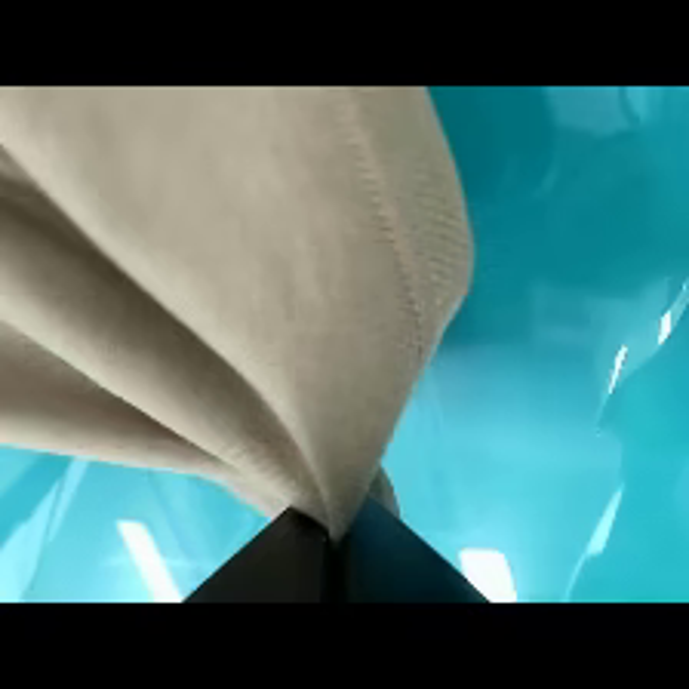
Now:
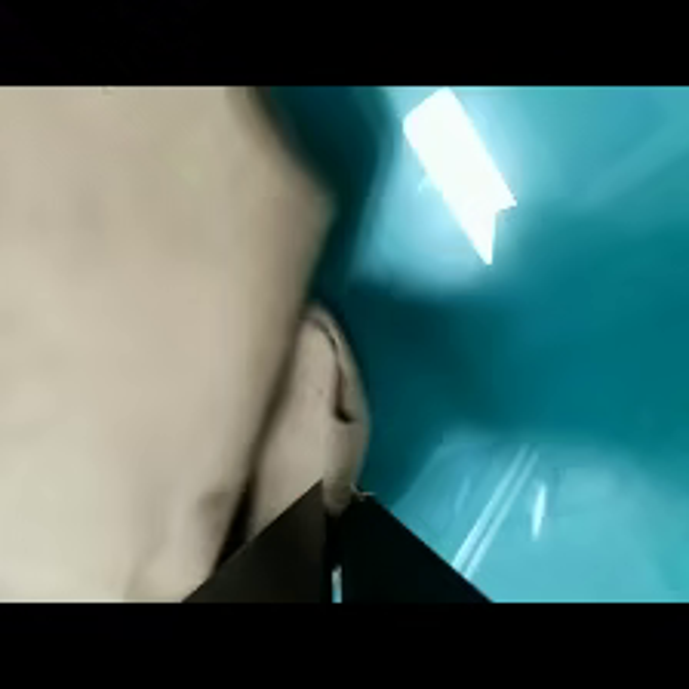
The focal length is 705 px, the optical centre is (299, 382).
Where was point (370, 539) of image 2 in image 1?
on the gripper
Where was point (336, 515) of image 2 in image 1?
on the gripper
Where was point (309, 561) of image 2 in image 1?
on the gripper
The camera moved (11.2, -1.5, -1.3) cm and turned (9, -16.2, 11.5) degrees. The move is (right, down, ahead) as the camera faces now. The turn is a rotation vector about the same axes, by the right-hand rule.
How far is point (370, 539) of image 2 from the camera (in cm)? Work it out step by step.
Same point in image 1: it moves with the camera, so can't triangulate
Estimated depth ≈ 15.3 cm
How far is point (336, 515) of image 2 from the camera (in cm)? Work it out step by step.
Same point in image 1: it moves with the camera, so can't triangulate
Estimated depth ≈ 17.1 cm
